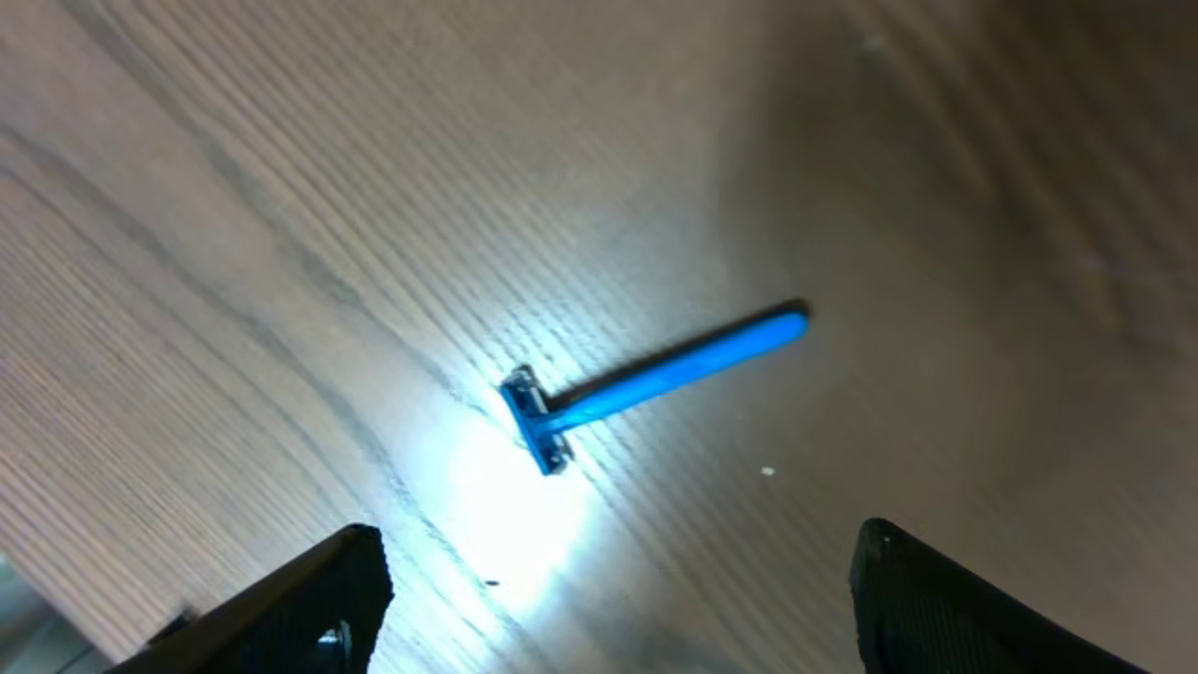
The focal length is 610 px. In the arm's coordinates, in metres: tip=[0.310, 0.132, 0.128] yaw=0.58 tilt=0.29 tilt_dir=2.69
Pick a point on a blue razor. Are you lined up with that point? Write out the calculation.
Blue razor: at (644, 382)
Spot straight below the gripper: (658, 354)
Gap right in the picture: about -0.004 m
Gap up in the picture: about -0.009 m
Picture right, in the arm's axes = (cos(yaw), sin(yaw)) = (cos(0.58), sin(0.58)) = (0.836, 0.548)
Picture up, in the arm's axes = (-sin(yaw), cos(yaw)) = (-0.548, 0.836)
Move = gap right * picture right + gap up * picture up = -0.004 * (0.836, 0.548) + (-0.009) * (-0.548, 0.836) = (0.002, -0.010) m
New position = tip + move = (0.310, 0.132) + (0.002, -0.010) = (0.312, 0.122) m
Length of the move = sqrt(0.002^2 + (-0.010)^2) = 0.010 m
Lined up (within 0.02 m)? 0.010 < 0.02, so yes
